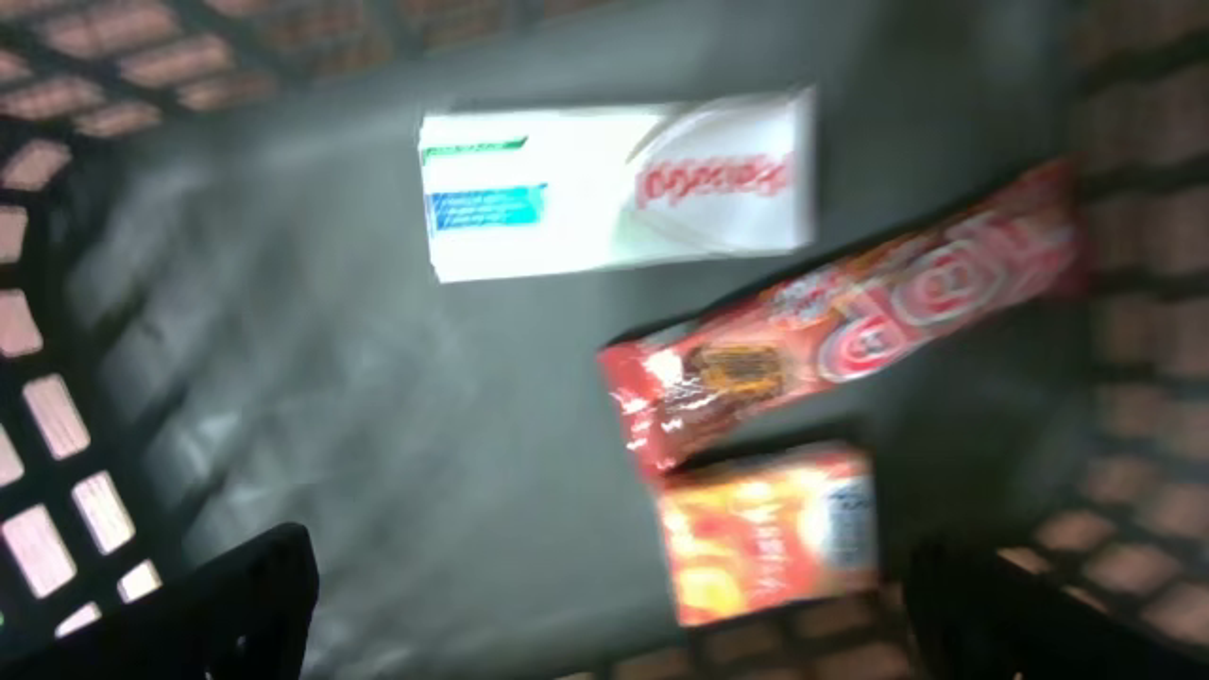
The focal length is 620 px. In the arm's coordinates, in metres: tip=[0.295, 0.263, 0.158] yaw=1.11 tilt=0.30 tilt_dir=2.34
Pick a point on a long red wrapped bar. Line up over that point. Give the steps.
Long red wrapped bar: at (852, 310)
Going straight down, the gripper lands at: (569, 366)
Error right in the picture ≈ 0.098 m
Error up in the picture ≈ 0.023 m
Picture right, in the arm's axes = (cos(yaw), sin(yaw)) = (cos(1.11), sin(1.11)) = (0.445, 0.896)
Picture up, in the arm's axes = (-sin(yaw), cos(yaw)) = (-0.896, 0.445)
Move = error right × picture right + error up × picture up = 0.098 × (0.445, 0.896) + 0.023 × (-0.896, 0.445) = (0.023, 0.098) m
Target = tip + move = (0.295, 0.263) + (0.023, 0.098) = (0.318, 0.361) m
Distance to move = √(0.023² + 0.098²) = 0.101 m
Lined up before the move (within 0.02 m)? 0.101 ≥ 0.02, so no
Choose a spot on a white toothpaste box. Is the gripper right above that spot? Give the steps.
White toothpaste box: at (614, 186)
Going straight down, the gripper lands at: (569, 366)
Error right in the picture ≈ 0.013 m
Error up in the picture ≈ 0.063 m
Picture right, in the arm's axes = (cos(yaw), sin(yaw)) = (cos(1.11), sin(1.11)) = (0.445, 0.896)
Picture up, in the arm's axes = (-sin(yaw), cos(yaw)) = (-0.896, 0.445)
Move = error right × picture right + error up × picture up = 0.013 × (0.445, 0.896) + 0.063 × (-0.896, 0.445) = (-0.051, 0.040) m
Target = tip + move = (0.295, 0.263) + (-0.051, 0.040) = (0.244, 0.303) m
Distance to move = √((-0.051)² + 0.040²) = 0.065 m
Lined up (within 0.02 m)? 0.065 ≥ 0.02, so no
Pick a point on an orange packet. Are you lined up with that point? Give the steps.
Orange packet: at (767, 533)
Going straight down, the gripper lands at: (569, 366)
Error right in the picture ≈ 0.070 m
Error up in the picture ≈ -0.057 m
Picture right, in the arm's axes = (cos(yaw), sin(yaw)) = (cos(1.11), sin(1.11)) = (0.445, 0.896)
Picture up, in the arm's axes = (-sin(yaw), cos(yaw)) = (-0.896, 0.445)
Move = error right × picture right + error up × picture up = 0.070 × (0.445, 0.896) + (-0.057) × (-0.896, 0.445) = (0.082, 0.037) m
Target = tip + move = (0.295, 0.263) + (0.082, 0.037) = (0.377, 0.300) m
Distance to move = √(0.082² + 0.037²) = 0.090 m
Lined up (within 0.02 m)? 0.090 ≥ 0.02, so no
